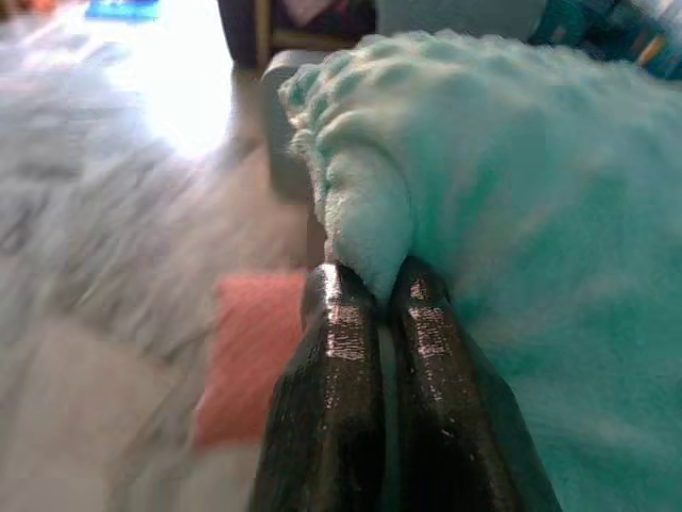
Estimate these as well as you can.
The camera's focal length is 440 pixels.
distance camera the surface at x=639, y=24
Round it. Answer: From the lens, the surface at x=639, y=24 is about 33 inches away.
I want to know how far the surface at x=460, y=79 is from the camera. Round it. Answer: Measured from the camera, the surface at x=460, y=79 is 4 inches away.
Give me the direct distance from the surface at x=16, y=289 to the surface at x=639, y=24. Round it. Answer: Measured in 3D, the distance from the surface at x=16, y=289 to the surface at x=639, y=24 is 57 inches.
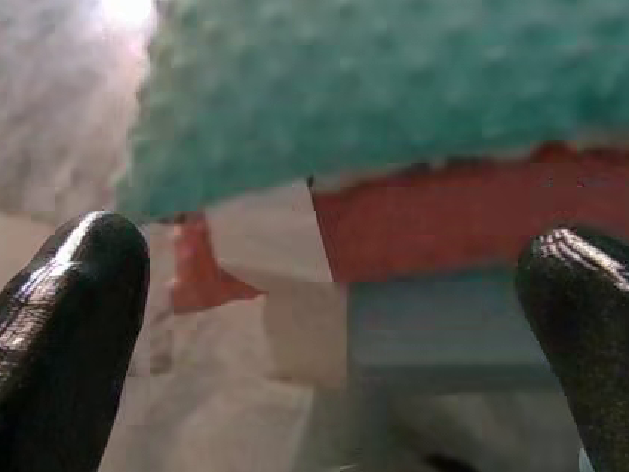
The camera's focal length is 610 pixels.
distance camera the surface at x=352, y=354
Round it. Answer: From the lens, the surface at x=352, y=354 is about 13 inches away.
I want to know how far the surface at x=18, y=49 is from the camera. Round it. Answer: Measured from the camera, the surface at x=18, y=49 is 39 inches away.
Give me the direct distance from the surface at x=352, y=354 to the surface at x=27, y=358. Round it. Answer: Measured in 3D, the distance from the surface at x=352, y=354 to the surface at x=27, y=358 is 11 inches.
